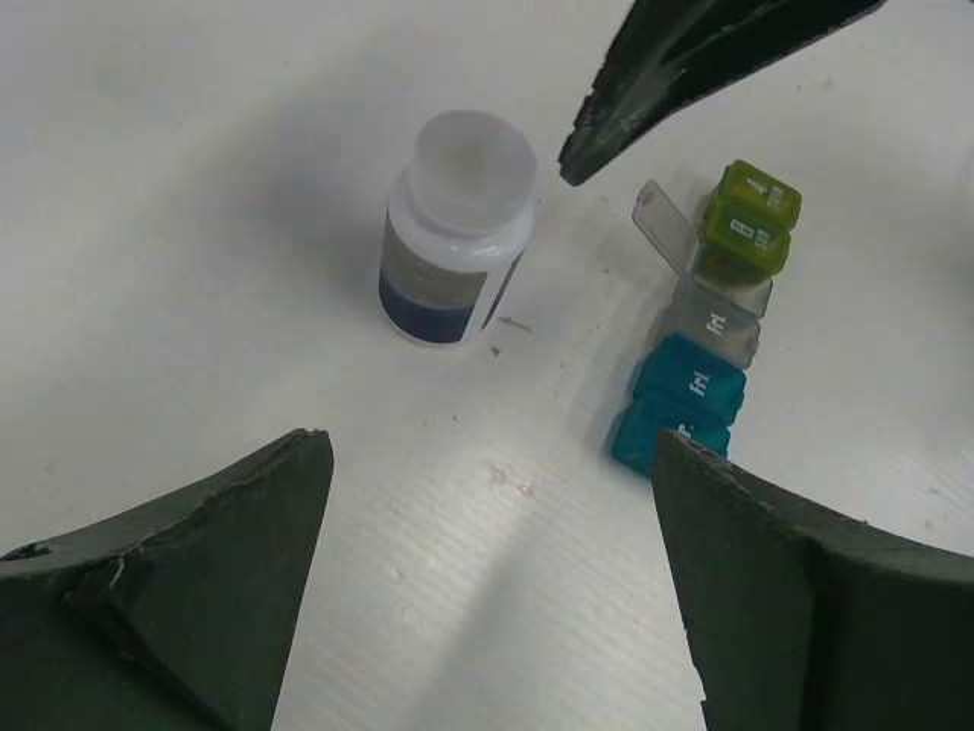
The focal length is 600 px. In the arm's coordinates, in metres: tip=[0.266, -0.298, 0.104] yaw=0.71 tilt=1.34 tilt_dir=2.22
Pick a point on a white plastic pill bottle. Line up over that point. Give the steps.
White plastic pill bottle: pixel (461, 198)
Going straight down, the gripper lands at: (440, 515)
Gap right in the image ≈ -0.010 m, after correcting for the viewing angle (in raw pixels, the point is right of the landing spot)
Gap up in the image ≈ 0.073 m
Image right, in the arm's axes = (cos(yaw), sin(yaw)) = (cos(0.71), sin(0.71)) = (0.758, 0.652)
Image up, in the arm's axes = (-sin(yaw), cos(yaw)) = (-0.652, 0.758)
Move = gap right * image right + gap up * image up = -0.010 * (0.758, 0.652) + 0.073 * (-0.652, 0.758) = (-0.055, 0.049) m
Target = tip + move = (0.266, -0.298) + (-0.055, 0.049) = (0.211, -0.249) m
Length of the move = sqrt((-0.055)^2 + 0.049^2) = 0.074 m
Lined up before the move (within 0.02 m)? 0.074 >= 0.02, so no
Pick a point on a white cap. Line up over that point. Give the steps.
White cap: pixel (472, 171)
Going straight down, the gripper lands at: (440, 515)
Gap right in the image ≈ -0.007 m, after correcting for the viewing angle (in raw pixels, the point is right of the landing spot)
Gap up in the image ≈ 0.084 m
Image right, in the arm's axes = (cos(yaw), sin(yaw)) = (cos(0.71), sin(0.71)) = (0.758, 0.652)
Image up, in the arm's axes = (-sin(yaw), cos(yaw)) = (-0.652, 0.758)
Move = gap right * image right + gap up * image up = -0.007 * (0.758, 0.652) + 0.084 * (-0.652, 0.758) = (-0.060, 0.059) m
Target = tip + move = (0.266, -0.298) + (-0.060, 0.059) = (0.206, -0.239) m
Length of the move = sqrt((-0.060)^2 + 0.059^2) = 0.084 m
Lined up before the move (within 0.02 m)? 0.084 >= 0.02, so no
